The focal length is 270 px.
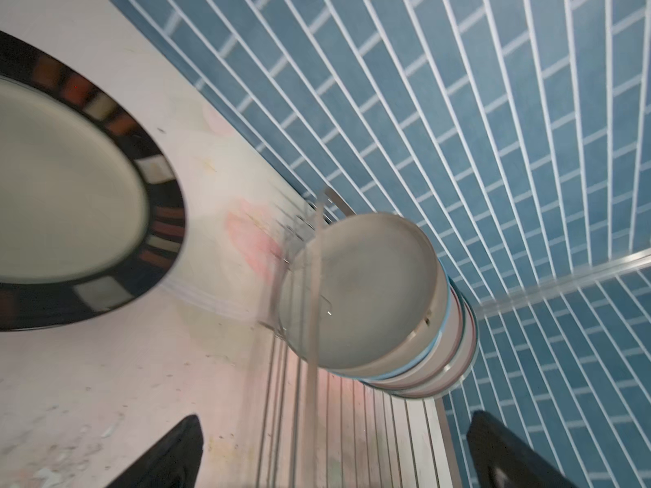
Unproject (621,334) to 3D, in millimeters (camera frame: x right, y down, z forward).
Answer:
(711, 203, 616)

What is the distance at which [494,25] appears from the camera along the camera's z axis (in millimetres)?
392

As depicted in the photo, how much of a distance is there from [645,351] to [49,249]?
3.363 feet

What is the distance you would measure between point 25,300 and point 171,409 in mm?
127

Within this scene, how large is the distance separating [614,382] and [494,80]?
0.68 metres

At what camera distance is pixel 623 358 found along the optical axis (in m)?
0.59

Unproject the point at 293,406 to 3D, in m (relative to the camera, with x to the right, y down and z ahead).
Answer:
(-0.039, 0.190, 0.330)

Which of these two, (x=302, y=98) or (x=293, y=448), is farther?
(x=302, y=98)

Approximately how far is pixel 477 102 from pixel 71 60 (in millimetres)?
529

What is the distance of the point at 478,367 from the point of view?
773 millimetres

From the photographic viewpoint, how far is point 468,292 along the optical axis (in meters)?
0.81

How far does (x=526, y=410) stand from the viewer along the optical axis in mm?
650

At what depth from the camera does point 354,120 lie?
1.595 ft

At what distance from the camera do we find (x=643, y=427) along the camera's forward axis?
518 mm

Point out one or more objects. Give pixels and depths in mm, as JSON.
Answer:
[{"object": "dark-rimmed plate", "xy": [39, 190], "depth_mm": 226}]

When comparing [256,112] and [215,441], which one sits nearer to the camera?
[215,441]

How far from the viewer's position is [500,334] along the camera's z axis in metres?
0.78

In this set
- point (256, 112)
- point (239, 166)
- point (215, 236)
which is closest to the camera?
point (215, 236)
